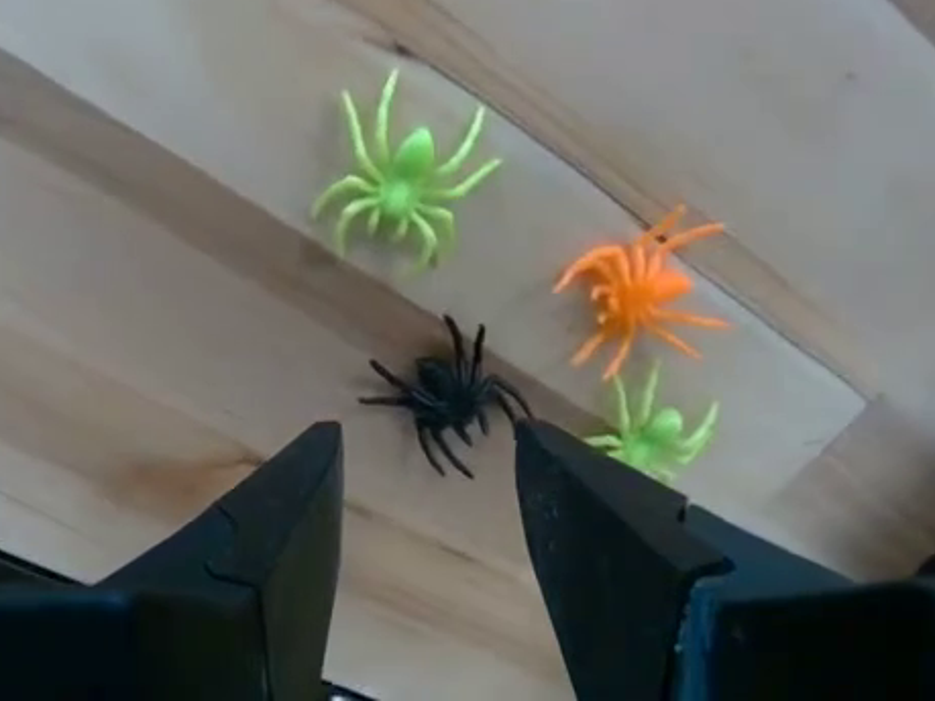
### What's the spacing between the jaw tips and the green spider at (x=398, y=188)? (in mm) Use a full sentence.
The distance from the fingertips to the green spider at (x=398, y=188) is 46 millimeters.

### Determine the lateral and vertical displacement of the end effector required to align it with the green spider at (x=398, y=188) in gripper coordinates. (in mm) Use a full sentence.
The alignment correction needed for the green spider at (x=398, y=188) in the gripper frame is 6 millimeters left and 39 millimeters up.

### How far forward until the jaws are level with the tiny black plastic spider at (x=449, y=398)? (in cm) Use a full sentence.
The forward distance from the fingertips along the tool axis to the tiny black plastic spider at (x=449, y=398) is 2.6 centimeters.

